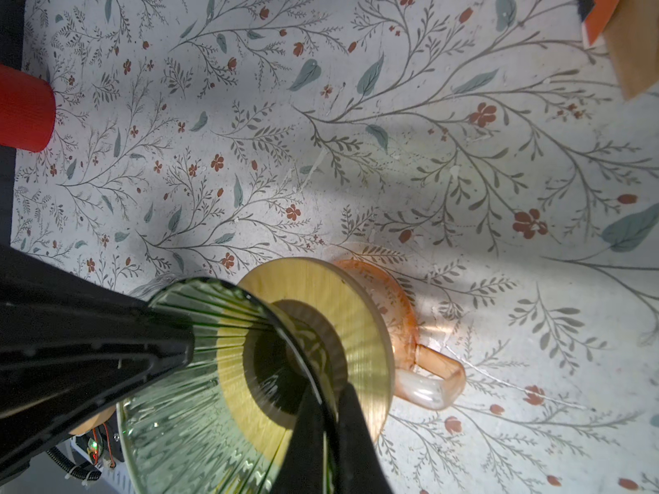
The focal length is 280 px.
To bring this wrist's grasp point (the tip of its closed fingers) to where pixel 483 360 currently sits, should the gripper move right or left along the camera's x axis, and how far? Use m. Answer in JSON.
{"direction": "right", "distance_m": 0.107}

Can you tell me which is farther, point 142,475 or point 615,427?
point 615,427

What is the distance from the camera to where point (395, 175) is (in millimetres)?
214

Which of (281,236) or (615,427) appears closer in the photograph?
(615,427)

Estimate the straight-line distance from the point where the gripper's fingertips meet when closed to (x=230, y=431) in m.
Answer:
0.071

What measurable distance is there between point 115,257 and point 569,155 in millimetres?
472

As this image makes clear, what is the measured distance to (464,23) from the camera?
19.2 cm

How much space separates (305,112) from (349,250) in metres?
0.122

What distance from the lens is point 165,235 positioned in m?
0.323

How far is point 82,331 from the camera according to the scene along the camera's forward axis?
0.287 feet

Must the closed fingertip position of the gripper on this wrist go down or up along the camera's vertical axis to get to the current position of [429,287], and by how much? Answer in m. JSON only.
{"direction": "up", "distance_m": 0.020}

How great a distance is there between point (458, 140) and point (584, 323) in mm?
135

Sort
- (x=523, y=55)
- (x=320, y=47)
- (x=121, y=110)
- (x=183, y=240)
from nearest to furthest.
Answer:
(x=523, y=55) → (x=320, y=47) → (x=183, y=240) → (x=121, y=110)

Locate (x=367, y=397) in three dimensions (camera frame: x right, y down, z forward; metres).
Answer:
(0.016, 0.062, 0.122)

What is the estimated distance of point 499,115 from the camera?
184 millimetres

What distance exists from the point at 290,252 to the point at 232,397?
0.132m

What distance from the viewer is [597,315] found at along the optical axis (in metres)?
0.166

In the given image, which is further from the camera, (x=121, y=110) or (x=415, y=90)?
(x=121, y=110)

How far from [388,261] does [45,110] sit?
542 mm

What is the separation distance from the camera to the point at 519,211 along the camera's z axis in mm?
181

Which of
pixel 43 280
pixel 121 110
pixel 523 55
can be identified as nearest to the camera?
pixel 43 280

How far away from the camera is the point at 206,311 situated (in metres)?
0.123

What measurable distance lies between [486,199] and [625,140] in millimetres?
77

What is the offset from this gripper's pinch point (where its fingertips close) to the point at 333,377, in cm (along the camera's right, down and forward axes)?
(0.1, 0.4, 2.4)

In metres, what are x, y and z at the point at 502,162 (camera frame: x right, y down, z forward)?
(0.117, -0.054, 0.184)

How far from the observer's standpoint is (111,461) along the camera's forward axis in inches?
14.21

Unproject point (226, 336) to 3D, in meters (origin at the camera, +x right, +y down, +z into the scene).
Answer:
(-0.050, 0.041, 0.135)
